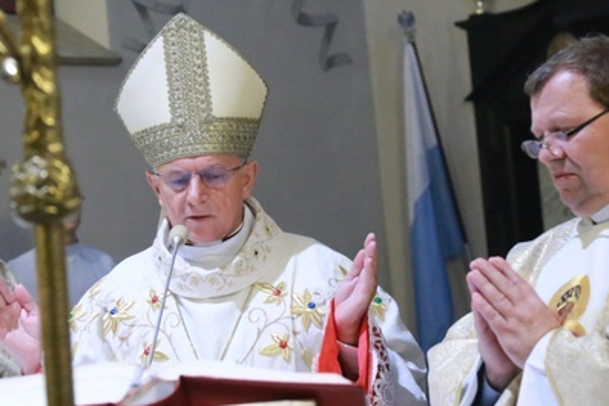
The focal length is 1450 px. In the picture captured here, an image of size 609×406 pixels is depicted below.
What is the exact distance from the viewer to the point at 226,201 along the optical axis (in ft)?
12.7

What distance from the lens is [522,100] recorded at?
8.36 m

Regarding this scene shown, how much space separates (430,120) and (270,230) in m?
5.11

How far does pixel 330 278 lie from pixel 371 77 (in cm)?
542

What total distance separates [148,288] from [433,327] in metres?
4.99

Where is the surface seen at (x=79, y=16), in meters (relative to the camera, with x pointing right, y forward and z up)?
(-1.26, 8.10, 1.04)

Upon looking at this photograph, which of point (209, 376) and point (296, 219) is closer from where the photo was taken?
point (209, 376)

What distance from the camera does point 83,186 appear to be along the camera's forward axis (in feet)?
25.7

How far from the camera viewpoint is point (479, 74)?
885cm

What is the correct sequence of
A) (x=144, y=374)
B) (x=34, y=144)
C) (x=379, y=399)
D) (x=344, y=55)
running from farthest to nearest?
1. (x=344, y=55)
2. (x=379, y=399)
3. (x=144, y=374)
4. (x=34, y=144)

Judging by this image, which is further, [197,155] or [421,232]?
[421,232]

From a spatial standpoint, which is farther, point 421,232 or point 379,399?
point 421,232

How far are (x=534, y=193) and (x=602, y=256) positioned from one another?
5220 mm

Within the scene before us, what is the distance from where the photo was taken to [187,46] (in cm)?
412

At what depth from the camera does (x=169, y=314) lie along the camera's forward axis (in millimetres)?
3999

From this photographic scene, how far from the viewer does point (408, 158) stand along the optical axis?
29.8 ft

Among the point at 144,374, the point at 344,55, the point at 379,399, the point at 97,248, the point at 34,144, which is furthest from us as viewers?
the point at 344,55

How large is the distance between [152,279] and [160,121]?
438 millimetres

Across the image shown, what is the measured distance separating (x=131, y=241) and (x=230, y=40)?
1375mm

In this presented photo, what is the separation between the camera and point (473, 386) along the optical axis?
3.34 m

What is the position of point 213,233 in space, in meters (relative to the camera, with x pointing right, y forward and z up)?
(-0.24, 3.90, -0.08)

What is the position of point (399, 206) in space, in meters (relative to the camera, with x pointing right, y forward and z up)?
(0.61, 9.35, -0.02)

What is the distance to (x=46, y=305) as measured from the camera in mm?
1118
